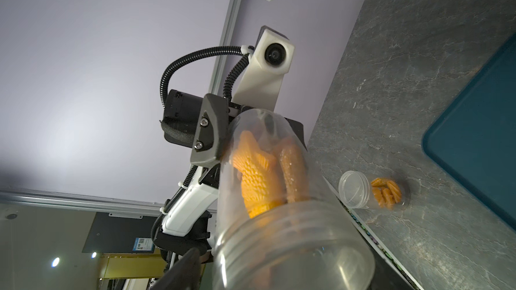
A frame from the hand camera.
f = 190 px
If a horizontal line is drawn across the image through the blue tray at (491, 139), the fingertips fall below it.
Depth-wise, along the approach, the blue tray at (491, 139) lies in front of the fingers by 8.2 inches.
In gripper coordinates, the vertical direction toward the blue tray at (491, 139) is down.
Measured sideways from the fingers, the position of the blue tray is 12.4 inches right.
